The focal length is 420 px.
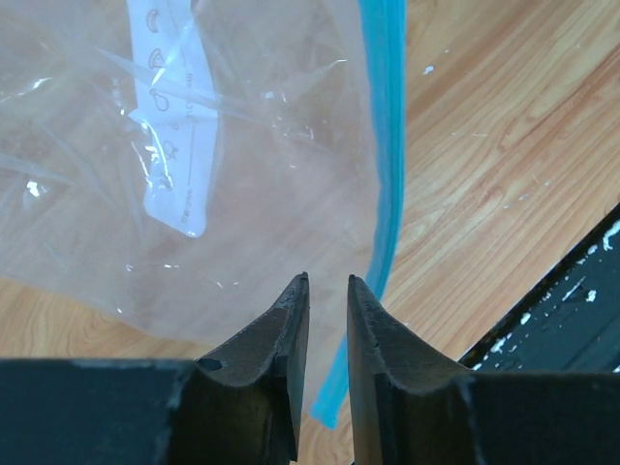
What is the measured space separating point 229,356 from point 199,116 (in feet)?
0.637

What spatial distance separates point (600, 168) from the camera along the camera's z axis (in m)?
0.240

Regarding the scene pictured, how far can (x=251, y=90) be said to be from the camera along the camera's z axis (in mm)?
245

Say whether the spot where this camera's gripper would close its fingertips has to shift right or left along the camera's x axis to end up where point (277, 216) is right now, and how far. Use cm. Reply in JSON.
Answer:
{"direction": "left", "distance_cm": 2.5}

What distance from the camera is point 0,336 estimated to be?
0.831 ft

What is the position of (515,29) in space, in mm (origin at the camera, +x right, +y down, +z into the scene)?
(122, -120, 240)

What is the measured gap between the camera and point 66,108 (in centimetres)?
24.8

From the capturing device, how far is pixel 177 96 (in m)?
0.246

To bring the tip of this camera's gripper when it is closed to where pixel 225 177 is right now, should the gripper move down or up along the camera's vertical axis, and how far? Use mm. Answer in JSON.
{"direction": "up", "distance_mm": 51}

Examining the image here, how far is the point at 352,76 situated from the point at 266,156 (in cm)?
6.8

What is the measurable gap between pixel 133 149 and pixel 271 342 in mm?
198

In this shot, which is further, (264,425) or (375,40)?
(375,40)

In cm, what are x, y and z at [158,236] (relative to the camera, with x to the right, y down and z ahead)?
(-8.8, 0.3, 24.9)

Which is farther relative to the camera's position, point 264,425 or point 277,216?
point 277,216

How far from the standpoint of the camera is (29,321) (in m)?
0.253

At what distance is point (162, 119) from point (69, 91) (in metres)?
0.056

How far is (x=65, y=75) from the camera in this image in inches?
9.77

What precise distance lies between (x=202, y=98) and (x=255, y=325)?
0.182 meters

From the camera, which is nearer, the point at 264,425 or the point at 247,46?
the point at 264,425

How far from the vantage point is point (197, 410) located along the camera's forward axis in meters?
0.034

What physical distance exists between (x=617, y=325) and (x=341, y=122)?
207 mm

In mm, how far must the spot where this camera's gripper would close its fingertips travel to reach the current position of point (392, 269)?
105

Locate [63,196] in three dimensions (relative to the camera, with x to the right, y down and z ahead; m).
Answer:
(-0.143, -0.021, 0.250)

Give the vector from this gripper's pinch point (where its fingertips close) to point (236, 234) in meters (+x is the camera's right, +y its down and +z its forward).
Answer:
(-0.049, -0.017, 0.098)

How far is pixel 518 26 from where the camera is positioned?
240 mm
